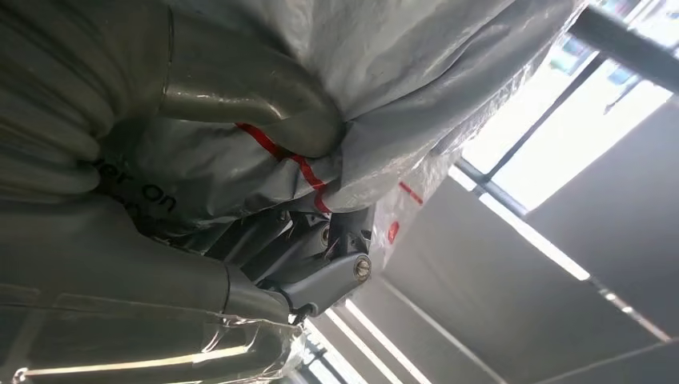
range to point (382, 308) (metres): 2.94
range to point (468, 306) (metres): 2.68
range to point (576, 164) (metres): 2.19
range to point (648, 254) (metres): 1.95
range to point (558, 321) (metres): 2.33
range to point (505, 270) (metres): 2.44
